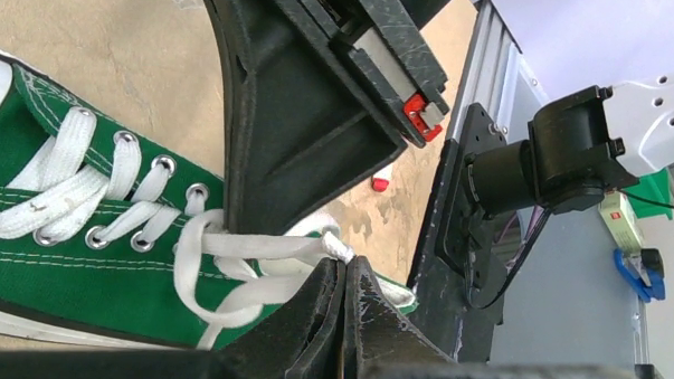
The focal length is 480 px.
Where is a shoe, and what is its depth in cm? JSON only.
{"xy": [56, 224], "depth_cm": 16.8}
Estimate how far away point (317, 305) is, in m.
0.100
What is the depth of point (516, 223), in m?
0.519
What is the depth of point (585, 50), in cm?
64.9
